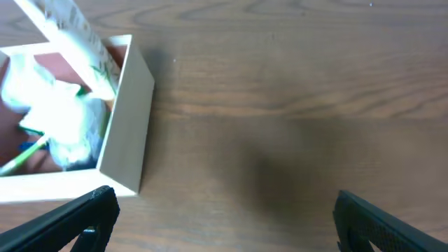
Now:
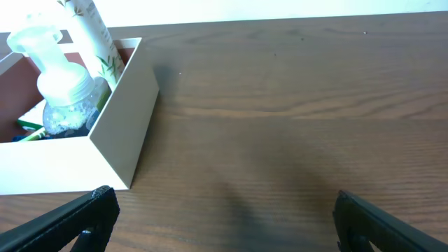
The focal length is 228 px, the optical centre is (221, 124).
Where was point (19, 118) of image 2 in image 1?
[20, 123]
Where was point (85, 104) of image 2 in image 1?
[87, 136]
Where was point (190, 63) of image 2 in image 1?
[183, 47]
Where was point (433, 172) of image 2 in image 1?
[411, 175]
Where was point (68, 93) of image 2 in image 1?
[71, 130]
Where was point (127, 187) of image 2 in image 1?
[135, 193]
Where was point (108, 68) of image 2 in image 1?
[101, 73]
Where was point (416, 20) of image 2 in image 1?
out of view
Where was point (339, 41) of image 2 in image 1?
[342, 18]
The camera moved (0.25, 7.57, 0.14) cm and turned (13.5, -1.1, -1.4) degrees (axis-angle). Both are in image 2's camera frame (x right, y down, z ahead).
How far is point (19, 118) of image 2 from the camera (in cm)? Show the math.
Match in image 1: (20, 123)
Lens distortion: small
Without the rotation = (20, 123) rotated by (-13.5, 1.1, 1.4) degrees = (22, 172)
Disparity in y = 172 - 118 = 54 px
Pixels from centre = 172 - 124 = 48 px
Depth = (focal length · move down - pixels from centre · move ahead) / disparity = (228 · 7.57 - 48 · 0.14) / 54 = (1725.96 - 6.72) / 54 = 1719.24 / 54 = 31.8 cm
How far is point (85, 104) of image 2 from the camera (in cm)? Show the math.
Match in image 1: (87, 136)
Lens distortion: small
Without the rotation = (87, 136) rotated by (-13.5, 1.1, 1.4) degrees = (87, 188)
Disparity in y = 188 - 104 = 84 px
Pixels from centre = 188 - 124 = 64 px
Depth = (focal length · move down - pixels from centre · move ahead) / disparity = (228 · 7.57 - 64 · 0.14) / 84 = (1725.96 - 8.96) / 84 = 1717 / 84 = 20.4 cm
